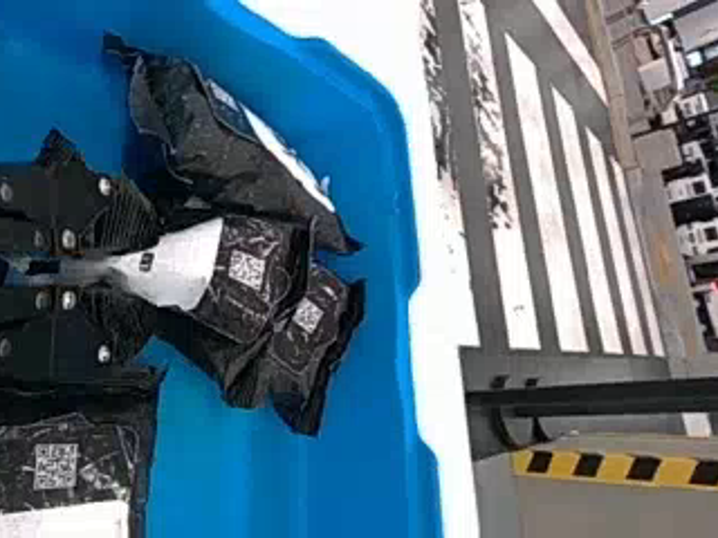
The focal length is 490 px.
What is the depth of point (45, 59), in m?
0.22
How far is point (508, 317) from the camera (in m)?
2.40
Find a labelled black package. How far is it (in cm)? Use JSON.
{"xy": [234, 167], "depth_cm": 20.9}
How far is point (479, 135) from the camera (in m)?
2.64
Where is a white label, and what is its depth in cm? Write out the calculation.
Position in the image: (57, 456)
Endpoints: (56, 444), (56, 487)
Apparent span = 487 - 444 = 43 px
True span ~ 1.3 cm
Depth = focal length * true span / apparent span = 490 * 1.3 / 43 = 14.8 cm
